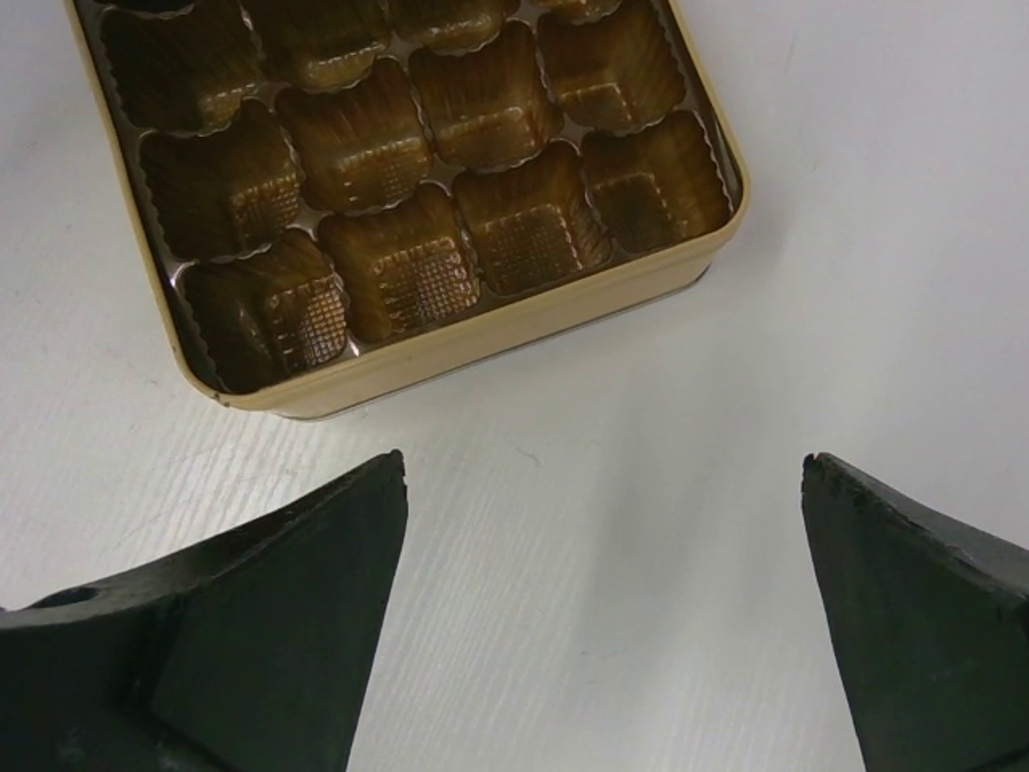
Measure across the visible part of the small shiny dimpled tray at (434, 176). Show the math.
Real span: about 18.1 cm
Edge pixels: (136, 226), (693, 55)
Span in pixels = sqrt((693 - 136)^2 + (226 - 55)^2) = 583 px
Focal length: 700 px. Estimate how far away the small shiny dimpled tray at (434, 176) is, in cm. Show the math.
Distance = focal length * real span / span in pixels = 700 * 18.1 / 583 = 21.7 cm
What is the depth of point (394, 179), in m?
0.26
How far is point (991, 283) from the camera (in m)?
0.29
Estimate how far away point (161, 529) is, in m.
0.25
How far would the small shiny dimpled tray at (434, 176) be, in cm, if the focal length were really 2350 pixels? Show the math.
Distance = focal length * real span / span in pixels = 2350 * 18.1 / 583 = 73.0 cm
